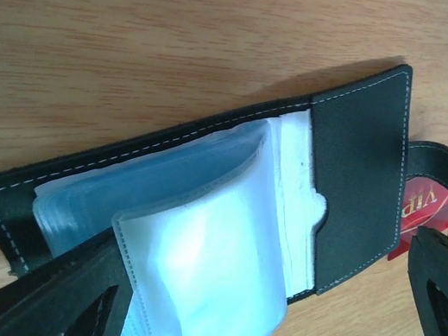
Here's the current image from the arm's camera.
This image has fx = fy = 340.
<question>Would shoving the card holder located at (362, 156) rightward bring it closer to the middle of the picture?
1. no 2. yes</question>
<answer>1</answer>
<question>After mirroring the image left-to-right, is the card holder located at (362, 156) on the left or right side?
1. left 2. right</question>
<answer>1</answer>
